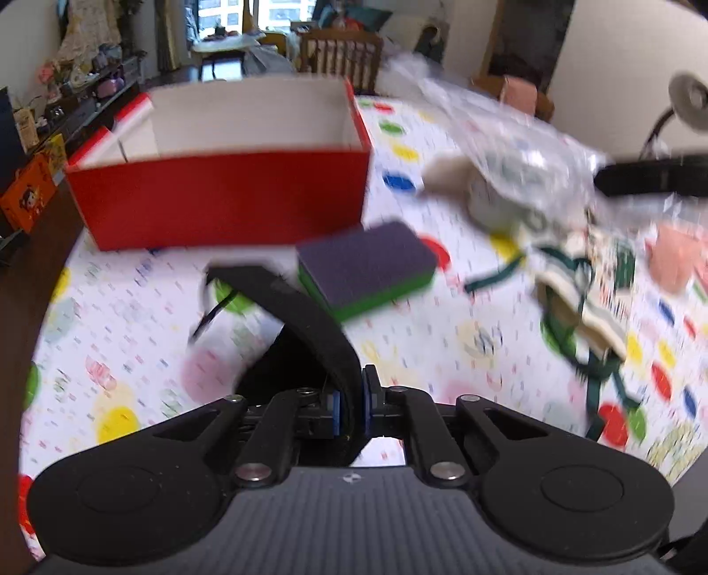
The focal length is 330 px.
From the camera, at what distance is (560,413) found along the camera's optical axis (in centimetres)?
21.8

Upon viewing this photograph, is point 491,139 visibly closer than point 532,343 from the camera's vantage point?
Yes

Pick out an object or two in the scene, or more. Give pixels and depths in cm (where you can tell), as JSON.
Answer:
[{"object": "table", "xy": [133, 310], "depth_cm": 23.9}, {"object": "black strap", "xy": [310, 319]}, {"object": "purple-green sponge", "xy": [365, 270], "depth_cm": 25.2}]

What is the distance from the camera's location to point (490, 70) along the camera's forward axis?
2.72m

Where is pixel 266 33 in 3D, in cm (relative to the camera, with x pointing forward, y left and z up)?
(314.8, 108.6, 331.2)

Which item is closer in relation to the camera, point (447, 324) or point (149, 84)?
point (447, 324)

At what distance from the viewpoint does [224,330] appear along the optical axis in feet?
0.78

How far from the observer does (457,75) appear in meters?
1.79

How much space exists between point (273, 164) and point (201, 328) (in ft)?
0.44

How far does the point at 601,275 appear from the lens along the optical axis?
0.934 ft

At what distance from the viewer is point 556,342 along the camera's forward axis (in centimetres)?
26.4

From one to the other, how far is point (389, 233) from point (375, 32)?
2795mm

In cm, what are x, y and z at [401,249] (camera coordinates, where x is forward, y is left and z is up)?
(27.0, -4.1, 3.7)

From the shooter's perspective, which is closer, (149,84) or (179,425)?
(179,425)

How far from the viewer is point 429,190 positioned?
396 millimetres

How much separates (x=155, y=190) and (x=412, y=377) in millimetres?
251

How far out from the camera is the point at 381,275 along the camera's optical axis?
249mm

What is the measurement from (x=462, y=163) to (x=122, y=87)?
3950 mm
